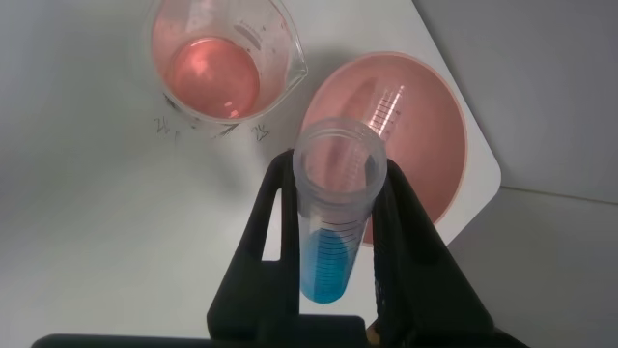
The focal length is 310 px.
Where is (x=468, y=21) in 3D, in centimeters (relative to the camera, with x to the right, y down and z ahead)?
(15.0, -14.4, 28.7)

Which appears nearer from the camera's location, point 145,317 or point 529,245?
point 145,317

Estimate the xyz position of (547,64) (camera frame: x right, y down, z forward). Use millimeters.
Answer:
(201, -95, 259)

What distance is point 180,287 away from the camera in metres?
0.269

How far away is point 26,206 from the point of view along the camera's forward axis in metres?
0.226

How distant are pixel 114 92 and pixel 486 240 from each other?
0.465 metres

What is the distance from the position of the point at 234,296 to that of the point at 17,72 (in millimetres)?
256

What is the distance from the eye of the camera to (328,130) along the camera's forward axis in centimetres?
11.6

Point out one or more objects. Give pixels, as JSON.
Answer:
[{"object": "empty clear tube", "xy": [381, 107]}, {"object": "blue tube", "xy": [333, 208]}]

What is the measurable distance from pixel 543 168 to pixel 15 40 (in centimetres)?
48.1

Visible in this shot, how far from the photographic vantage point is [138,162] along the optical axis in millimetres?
248

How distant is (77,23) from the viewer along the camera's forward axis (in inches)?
8.91

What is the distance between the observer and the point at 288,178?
11.2cm

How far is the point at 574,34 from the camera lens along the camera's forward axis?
231 mm

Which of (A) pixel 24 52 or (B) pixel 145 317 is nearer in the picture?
(A) pixel 24 52

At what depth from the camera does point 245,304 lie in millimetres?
71

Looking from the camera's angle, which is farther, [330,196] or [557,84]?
[557,84]

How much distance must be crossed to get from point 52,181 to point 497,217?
1.582 feet
